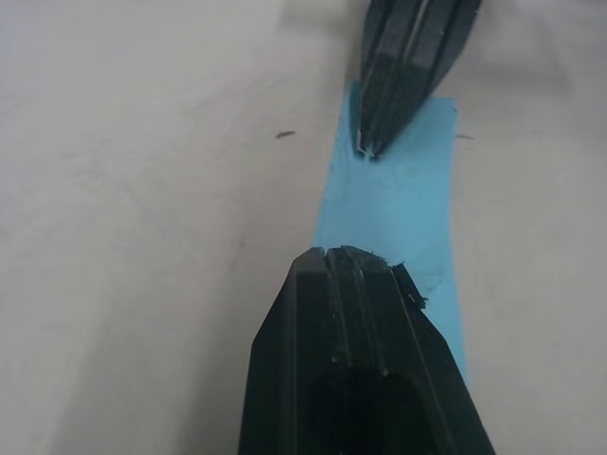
Question: What's the depth of the paper at (398, 204) in this frame in centimeters?
Answer: 11.2 cm

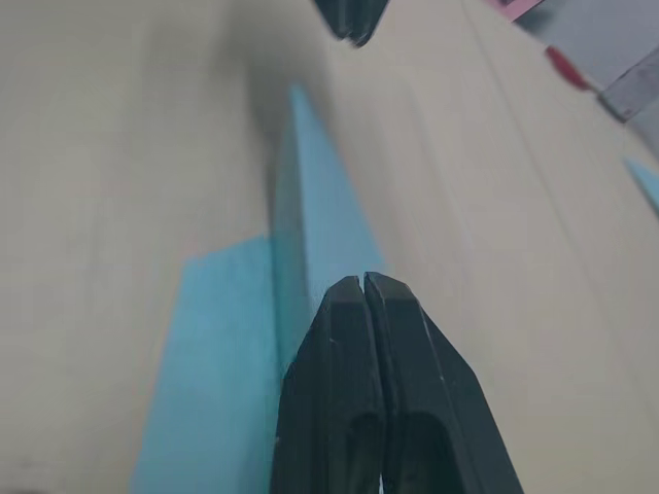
Question: What's the depth of the paper at (227, 339) in this frame in centimeters?
Answer: 12.1 cm

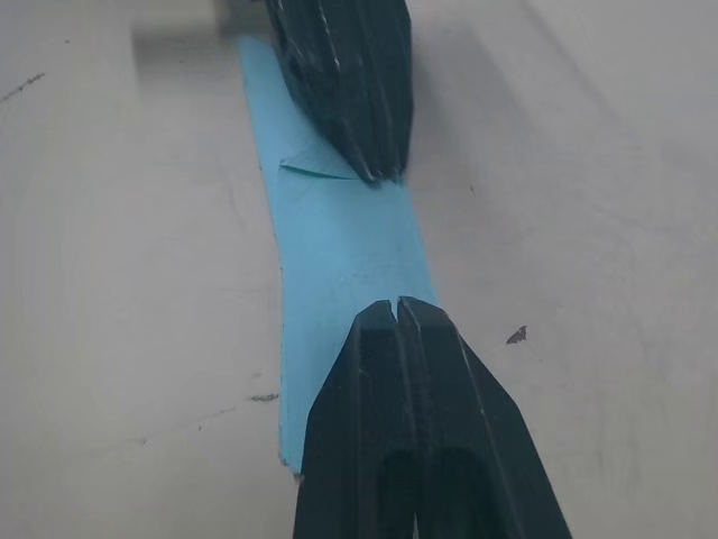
Question: What's the depth of pixel (377, 229) in this frame in centimeters?
Answer: 11.3 cm

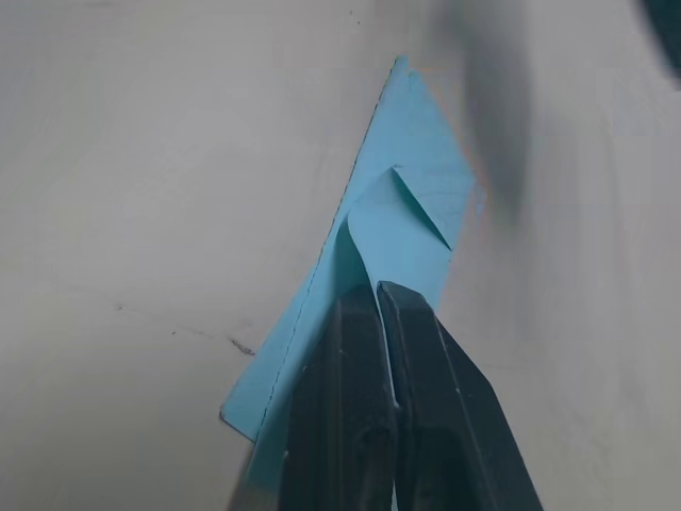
Question: What's the depth of the paper at (413, 213) in this frame in centimeters?
Answer: 12.1 cm

